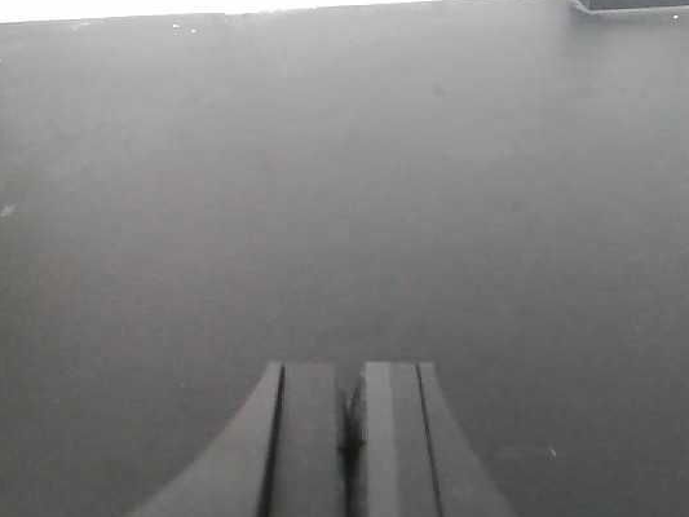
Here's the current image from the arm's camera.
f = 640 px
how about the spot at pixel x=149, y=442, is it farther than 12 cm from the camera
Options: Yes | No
Yes

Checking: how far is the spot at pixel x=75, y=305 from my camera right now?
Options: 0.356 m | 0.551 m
0.356 m

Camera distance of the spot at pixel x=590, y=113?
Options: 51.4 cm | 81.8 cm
51.4 cm

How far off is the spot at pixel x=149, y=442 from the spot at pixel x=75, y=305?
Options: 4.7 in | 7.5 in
4.7 in

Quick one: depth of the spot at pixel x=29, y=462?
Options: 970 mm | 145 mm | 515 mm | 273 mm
273 mm

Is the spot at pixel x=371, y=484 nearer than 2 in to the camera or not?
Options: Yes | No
No

